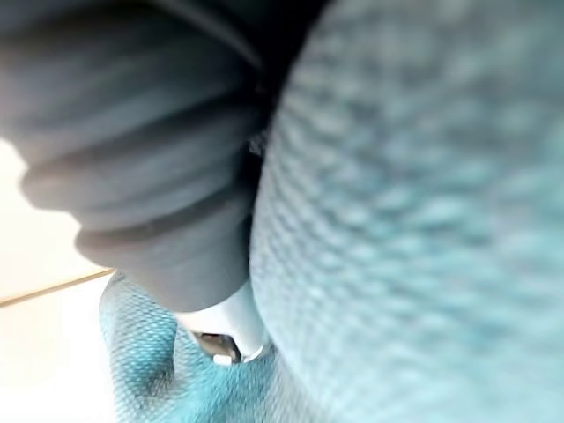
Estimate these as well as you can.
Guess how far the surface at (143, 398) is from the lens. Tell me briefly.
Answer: Seen from the camera, the surface at (143, 398) lies at a depth of 8.6 centimetres.
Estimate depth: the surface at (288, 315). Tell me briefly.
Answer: In camera coordinates, the surface at (288, 315) has a depth of 6.3 centimetres.
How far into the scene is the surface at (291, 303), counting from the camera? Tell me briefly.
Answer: The estimated depth of the surface at (291, 303) from the camera is 6.1 centimetres.
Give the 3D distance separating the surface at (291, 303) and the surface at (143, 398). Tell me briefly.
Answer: The distance separating the surface at (291, 303) and the surface at (143, 398) is roughly 6.5 centimetres.
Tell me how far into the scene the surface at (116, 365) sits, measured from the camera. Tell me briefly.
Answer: The range from the camera to the surface at (116, 365) is 9.0 centimetres.
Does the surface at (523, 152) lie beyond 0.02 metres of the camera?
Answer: Yes.
